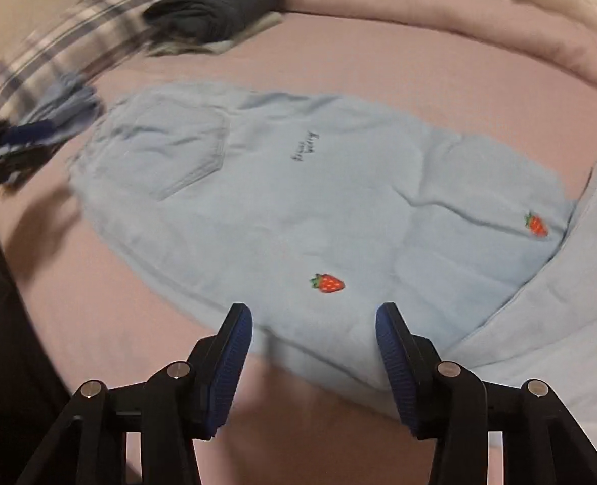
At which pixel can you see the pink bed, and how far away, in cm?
(395, 64), 34.2 cm

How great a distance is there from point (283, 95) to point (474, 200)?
0.694 ft

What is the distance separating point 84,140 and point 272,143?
0.997ft

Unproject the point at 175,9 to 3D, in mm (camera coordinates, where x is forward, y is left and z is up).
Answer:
(425, 237, 426)

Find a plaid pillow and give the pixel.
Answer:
(66, 41)

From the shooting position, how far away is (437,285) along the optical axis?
0.175m

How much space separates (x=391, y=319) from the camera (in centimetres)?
10.4

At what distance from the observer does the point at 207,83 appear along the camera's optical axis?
0.362 metres

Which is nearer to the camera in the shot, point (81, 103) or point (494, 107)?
point (494, 107)

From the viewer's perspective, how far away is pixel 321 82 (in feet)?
1.083

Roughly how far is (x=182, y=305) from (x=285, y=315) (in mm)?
70

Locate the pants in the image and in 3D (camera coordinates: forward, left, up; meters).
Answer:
(319, 207), at (0.220, -0.015, 0.025)

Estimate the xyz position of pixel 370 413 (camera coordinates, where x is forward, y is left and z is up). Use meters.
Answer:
(0.147, -0.037, -0.093)

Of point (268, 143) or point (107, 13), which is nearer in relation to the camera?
point (268, 143)

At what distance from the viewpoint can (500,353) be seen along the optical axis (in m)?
0.143

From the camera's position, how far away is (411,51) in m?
0.363

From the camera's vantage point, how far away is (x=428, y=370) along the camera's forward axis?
0.075 meters

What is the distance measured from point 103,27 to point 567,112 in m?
0.828

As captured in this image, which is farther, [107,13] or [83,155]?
[107,13]

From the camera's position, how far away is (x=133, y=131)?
1.026ft
